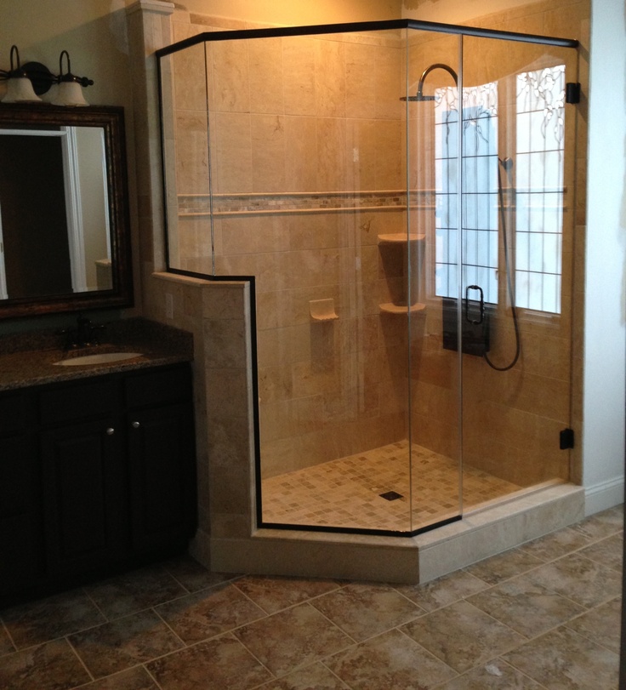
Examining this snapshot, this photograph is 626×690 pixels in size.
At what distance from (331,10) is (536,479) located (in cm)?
260

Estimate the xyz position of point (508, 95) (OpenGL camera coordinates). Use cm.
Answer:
(89, 113, -357)

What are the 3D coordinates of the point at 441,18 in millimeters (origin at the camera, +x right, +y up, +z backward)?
(671, 1701, -4082)

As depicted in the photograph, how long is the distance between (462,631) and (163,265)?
201 centimetres

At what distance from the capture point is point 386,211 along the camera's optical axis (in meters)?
3.25

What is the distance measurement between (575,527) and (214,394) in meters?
1.82

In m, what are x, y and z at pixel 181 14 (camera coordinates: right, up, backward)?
(-0.60, 1.50, -3.56)

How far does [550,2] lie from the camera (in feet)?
11.6

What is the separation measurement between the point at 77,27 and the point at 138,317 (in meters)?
1.29

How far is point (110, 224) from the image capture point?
356cm

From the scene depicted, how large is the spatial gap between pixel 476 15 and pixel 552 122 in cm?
73

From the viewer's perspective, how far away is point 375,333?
3.36 meters

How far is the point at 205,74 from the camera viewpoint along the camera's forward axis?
3223 millimetres

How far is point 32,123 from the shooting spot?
10.8ft

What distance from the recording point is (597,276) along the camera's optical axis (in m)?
3.64

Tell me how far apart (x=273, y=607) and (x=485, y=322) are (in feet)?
5.37

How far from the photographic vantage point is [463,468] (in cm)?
355

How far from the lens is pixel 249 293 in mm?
3197
